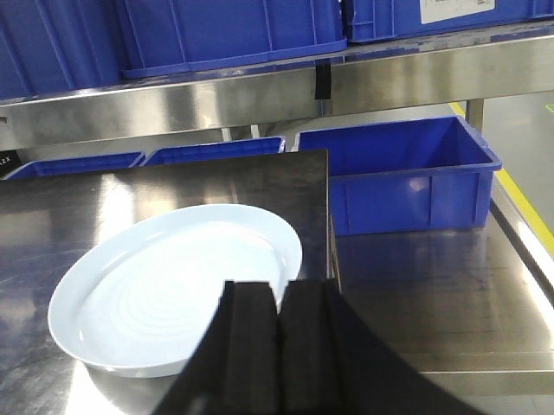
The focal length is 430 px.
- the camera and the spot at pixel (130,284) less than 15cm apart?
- no
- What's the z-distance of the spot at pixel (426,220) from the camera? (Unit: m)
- 1.09m
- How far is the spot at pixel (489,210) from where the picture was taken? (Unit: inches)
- 44in
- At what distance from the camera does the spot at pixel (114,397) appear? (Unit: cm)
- 26cm
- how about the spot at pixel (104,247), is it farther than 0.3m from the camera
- yes
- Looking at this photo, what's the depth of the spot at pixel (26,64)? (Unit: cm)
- 58cm
